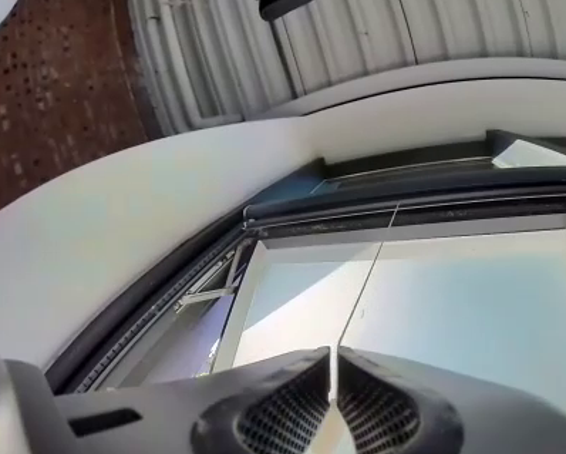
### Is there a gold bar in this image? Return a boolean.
False

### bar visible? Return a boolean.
True

